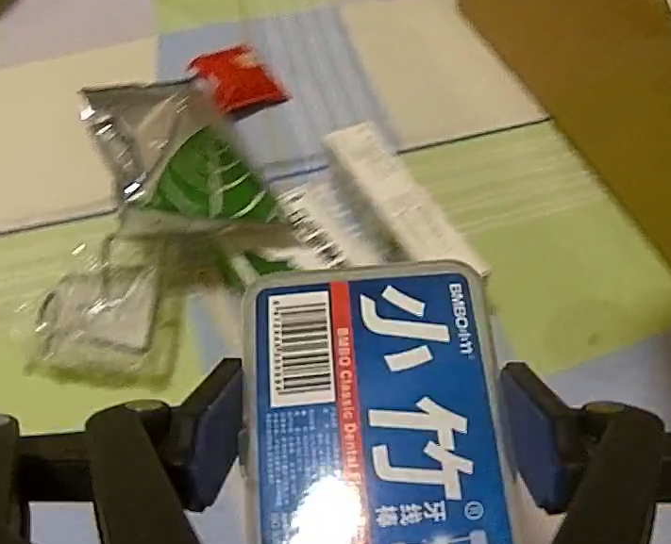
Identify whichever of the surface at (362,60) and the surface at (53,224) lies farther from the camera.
the surface at (362,60)

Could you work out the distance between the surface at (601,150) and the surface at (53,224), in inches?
12.9 in

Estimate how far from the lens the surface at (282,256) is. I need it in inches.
13.3 in

